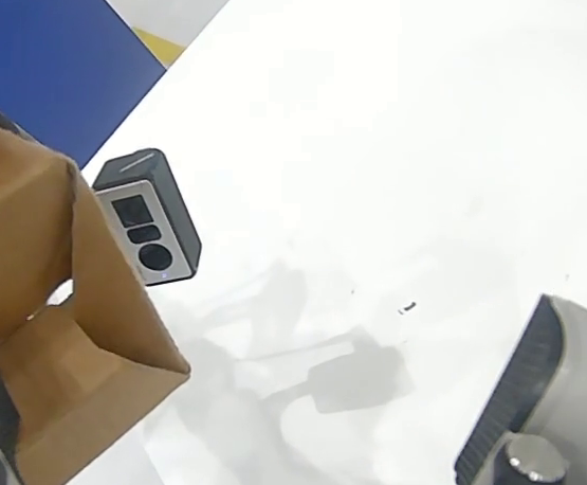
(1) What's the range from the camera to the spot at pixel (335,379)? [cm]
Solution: 33 centimetres
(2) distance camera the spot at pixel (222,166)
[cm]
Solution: 51 centimetres
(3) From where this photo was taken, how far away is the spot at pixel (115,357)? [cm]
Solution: 14 centimetres
